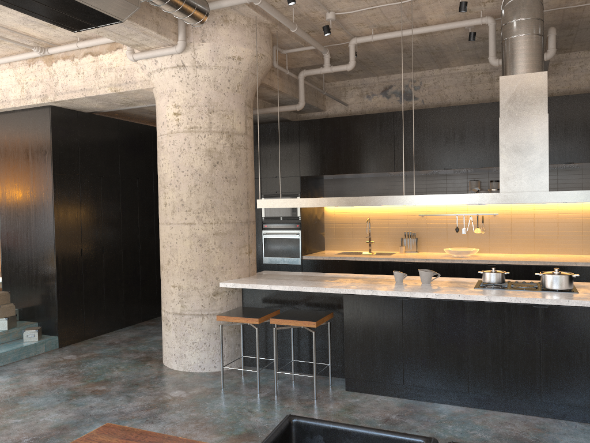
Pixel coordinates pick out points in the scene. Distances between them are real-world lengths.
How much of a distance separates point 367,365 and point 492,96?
4.92 m

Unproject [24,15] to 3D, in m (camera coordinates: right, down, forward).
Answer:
(-2.69, -2.04, 5.08)

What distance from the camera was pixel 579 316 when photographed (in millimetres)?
3911

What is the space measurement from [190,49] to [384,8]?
2.09 m

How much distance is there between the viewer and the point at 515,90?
4306 millimetres

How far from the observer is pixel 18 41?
5.64 meters

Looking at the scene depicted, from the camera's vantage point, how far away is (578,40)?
6.66 metres

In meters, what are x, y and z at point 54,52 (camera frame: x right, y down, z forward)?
(-2.77, -1.95, 5.89)

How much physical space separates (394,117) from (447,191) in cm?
156

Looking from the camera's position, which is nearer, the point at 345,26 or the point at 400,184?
the point at 345,26

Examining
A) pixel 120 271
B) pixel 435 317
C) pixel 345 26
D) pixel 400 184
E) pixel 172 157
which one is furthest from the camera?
pixel 400 184

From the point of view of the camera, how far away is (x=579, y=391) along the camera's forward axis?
393cm

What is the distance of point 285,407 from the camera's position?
14.3 feet

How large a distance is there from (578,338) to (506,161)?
152cm

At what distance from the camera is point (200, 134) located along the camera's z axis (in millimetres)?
5278

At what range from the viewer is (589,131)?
20.4 ft

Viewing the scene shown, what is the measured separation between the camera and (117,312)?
288 inches

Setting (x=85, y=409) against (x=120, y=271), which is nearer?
(x=85, y=409)

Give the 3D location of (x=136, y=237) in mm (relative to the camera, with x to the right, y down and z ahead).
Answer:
(-2381, 246, 7666)

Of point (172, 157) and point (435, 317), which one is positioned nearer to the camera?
point (435, 317)

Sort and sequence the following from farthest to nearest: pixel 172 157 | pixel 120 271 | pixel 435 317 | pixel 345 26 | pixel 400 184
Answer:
pixel 400 184 > pixel 120 271 > pixel 345 26 > pixel 172 157 > pixel 435 317

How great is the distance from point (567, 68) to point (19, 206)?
25.1 feet

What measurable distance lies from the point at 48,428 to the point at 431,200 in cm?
368
